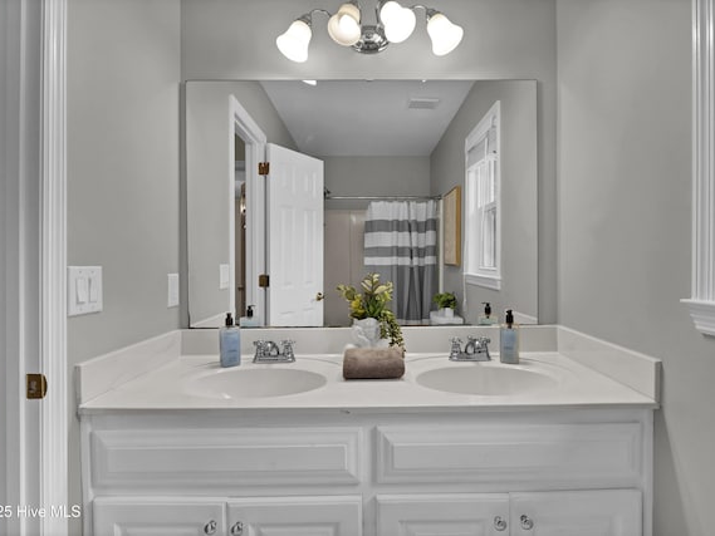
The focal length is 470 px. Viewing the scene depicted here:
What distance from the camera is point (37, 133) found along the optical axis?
1.07 meters

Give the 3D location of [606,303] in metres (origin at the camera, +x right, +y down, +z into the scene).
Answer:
(0.77, 0.11, 1.45)

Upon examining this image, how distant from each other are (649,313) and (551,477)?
50cm

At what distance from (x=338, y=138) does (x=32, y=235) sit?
111cm

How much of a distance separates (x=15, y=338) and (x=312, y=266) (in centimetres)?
99

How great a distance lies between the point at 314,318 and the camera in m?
1.85

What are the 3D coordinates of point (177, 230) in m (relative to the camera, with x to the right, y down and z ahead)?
(-0.68, -0.14, 1.82)

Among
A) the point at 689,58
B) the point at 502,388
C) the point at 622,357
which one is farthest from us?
the point at 502,388

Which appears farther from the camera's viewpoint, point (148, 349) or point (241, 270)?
point (241, 270)

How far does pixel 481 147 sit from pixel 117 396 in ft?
4.87

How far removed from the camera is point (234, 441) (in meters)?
1.20

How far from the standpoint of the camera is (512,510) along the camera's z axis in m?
1.19

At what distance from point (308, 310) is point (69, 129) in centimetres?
99

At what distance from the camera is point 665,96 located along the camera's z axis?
3.78 feet

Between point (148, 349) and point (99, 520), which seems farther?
point (148, 349)

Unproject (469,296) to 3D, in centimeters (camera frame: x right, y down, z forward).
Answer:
(43, 11, 183)

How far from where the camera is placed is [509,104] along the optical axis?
181 cm

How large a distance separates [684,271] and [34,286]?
148 cm

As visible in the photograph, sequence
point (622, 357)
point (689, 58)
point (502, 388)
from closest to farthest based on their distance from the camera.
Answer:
point (689, 58), point (622, 357), point (502, 388)

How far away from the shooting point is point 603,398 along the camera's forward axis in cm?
122

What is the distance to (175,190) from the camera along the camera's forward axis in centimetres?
180

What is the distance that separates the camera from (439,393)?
129 cm

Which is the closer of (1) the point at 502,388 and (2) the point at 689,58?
(2) the point at 689,58
